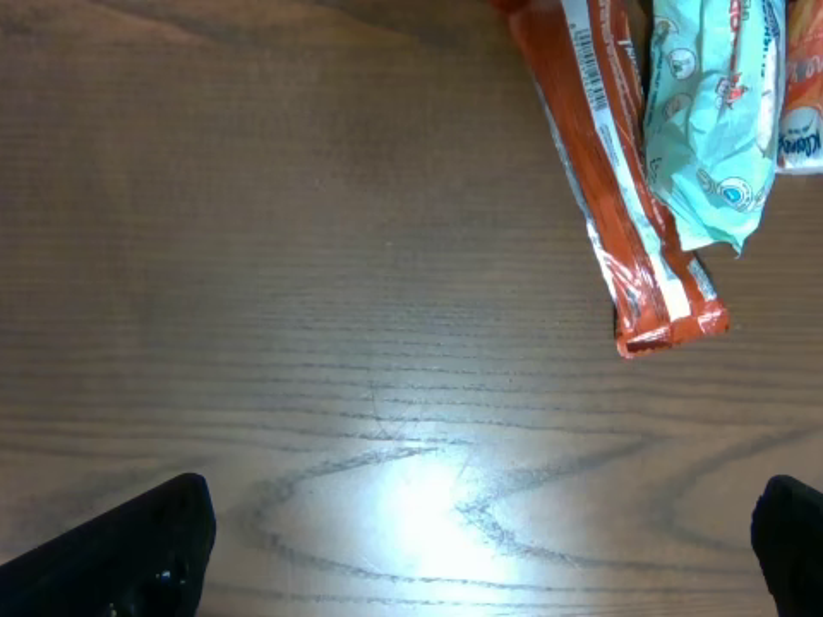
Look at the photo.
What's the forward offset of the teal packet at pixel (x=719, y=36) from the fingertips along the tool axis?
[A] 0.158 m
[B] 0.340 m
A
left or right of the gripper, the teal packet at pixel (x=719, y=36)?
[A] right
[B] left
A
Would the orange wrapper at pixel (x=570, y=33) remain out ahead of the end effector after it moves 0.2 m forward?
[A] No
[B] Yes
A
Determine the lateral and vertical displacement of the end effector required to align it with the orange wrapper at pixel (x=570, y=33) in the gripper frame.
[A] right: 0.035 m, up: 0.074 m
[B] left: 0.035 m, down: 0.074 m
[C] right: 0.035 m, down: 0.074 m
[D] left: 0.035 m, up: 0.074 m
A
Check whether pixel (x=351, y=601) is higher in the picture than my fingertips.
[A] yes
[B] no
B
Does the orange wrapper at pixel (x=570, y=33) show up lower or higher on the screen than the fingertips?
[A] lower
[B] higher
B
